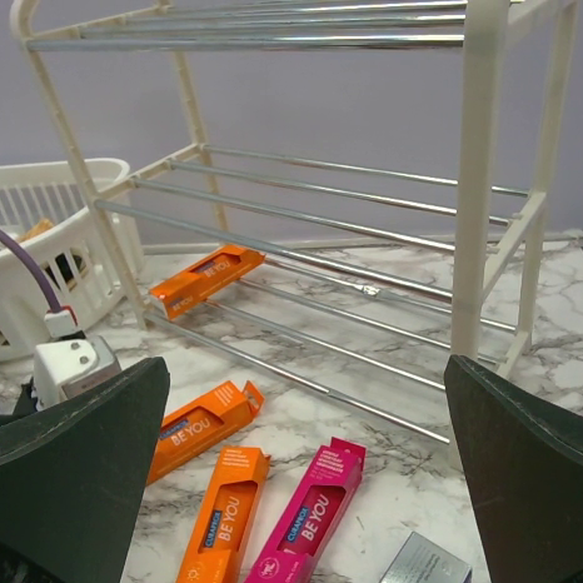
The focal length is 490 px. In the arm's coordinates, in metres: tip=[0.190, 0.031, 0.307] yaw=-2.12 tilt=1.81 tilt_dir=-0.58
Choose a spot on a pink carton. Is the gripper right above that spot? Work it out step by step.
Pink carton: at (283, 569)
Where the gripper would land: below the image
Gap right in the image ≈ -0.054 m
Gap up in the image ≈ 0.065 m
Image right, in the arm's axes = (cos(yaw), sin(yaw)) = (cos(-2.12), sin(-2.12)) = (-0.522, -0.853)
Image up, in the arm's axes = (-sin(yaw), cos(yaw)) = (0.853, -0.522)
Move = gap right · image right + gap up · image up = -0.054 · (-0.522, -0.853) + 0.065 · (0.853, -0.522) = (0.084, 0.012) m
Target = tip + move = (0.190, 0.031) + (0.084, 0.012) = (0.274, 0.043) m
Length of the move = √(0.084² + 0.012²) = 0.085 m
Lined up (within 0.02 m)? 0.085 ≥ 0.02, so no
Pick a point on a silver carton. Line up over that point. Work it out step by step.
Silver carton: at (424, 572)
Where the gripper would land: below the image
Gap right in the image ≈ 0.047 m
Gap up in the image ≈ 0.053 m
Image right, in the arm's axes = (cos(yaw), sin(yaw)) = (cos(-2.12), sin(-2.12)) = (-0.522, -0.853)
Image up, in the arm's axes = (-sin(yaw), cos(yaw)) = (0.853, -0.522)
Move = gap right · image right + gap up · image up = 0.047 · (-0.522, -0.853) + 0.053 · (0.853, -0.522) = (0.021, -0.068) m
Target = tip + move = (0.190, 0.031) + (0.021, -0.068) = (0.211, -0.037) m
Length of the move = √(0.021² + (-0.068)²) = 0.071 m
Already lined up (within 0.02 m)? 0.071 ≥ 0.02, so no
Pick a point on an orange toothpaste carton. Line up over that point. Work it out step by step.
Orange toothpaste carton: at (218, 413)
Where the gripper would land: below the image
Gap right in the image ≈ -0.130 m
Gap up in the image ≈ 0.225 m
Image right, in the arm's axes = (cos(yaw), sin(yaw)) = (cos(-2.12), sin(-2.12)) = (-0.522, -0.853)
Image up, in the arm's axes = (-sin(yaw), cos(yaw)) = (0.853, -0.522)
Move = gap right · image right + gap up · image up = -0.130 · (-0.522, -0.853) + 0.225 · (0.853, -0.522) = (0.260, -0.007) m
Target = tip + move = (0.190, 0.031) + (0.260, -0.007) = (0.450, 0.024) m
Length of the move = √(0.260² + (-0.007)²) = 0.260 m
Already lined up (within 0.02 m)? 0.260 ≥ 0.02, so no
